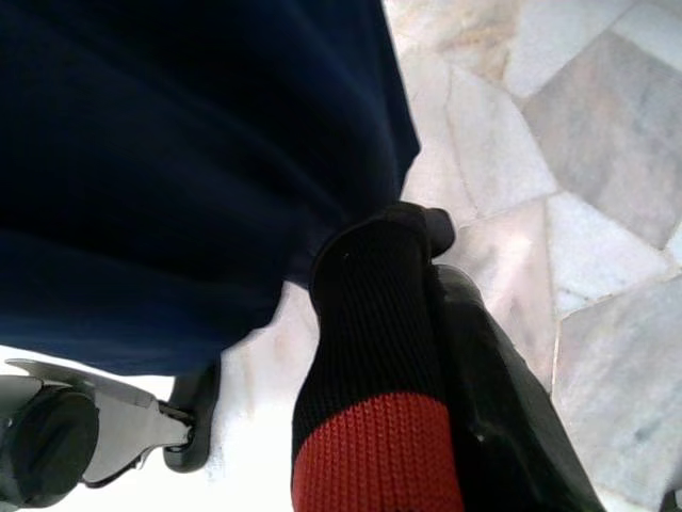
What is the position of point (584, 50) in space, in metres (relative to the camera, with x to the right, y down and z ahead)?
(0.402, -0.331, 0.710)

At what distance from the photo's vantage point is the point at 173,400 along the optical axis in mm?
635

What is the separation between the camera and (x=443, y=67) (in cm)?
73.1

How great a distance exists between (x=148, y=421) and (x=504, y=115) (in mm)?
669

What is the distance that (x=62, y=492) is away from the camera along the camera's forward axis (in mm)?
315

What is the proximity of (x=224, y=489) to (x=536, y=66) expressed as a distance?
82.6cm

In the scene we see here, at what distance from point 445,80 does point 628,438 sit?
23.49 inches

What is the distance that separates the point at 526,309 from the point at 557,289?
5.4 centimetres

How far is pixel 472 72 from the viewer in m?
0.723

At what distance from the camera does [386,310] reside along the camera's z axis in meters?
0.063

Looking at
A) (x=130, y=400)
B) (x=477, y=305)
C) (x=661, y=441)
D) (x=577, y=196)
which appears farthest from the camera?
(x=577, y=196)

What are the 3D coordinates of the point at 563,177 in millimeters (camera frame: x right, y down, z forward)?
(343, -113, 665)

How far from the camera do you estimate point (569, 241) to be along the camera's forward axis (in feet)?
2.105

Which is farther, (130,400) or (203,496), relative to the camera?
(203,496)

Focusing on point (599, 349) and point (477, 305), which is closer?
point (477, 305)

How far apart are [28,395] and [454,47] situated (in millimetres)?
753

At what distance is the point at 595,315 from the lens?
0.611m

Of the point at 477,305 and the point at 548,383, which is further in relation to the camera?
the point at 548,383

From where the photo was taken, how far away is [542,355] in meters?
0.608

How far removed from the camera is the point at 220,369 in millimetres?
658

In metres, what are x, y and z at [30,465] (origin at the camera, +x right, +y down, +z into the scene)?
(-0.212, 0.146, 0.290)

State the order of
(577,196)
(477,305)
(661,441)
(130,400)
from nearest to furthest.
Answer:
(477,305)
(130,400)
(661,441)
(577,196)

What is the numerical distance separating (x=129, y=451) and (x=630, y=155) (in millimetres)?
780
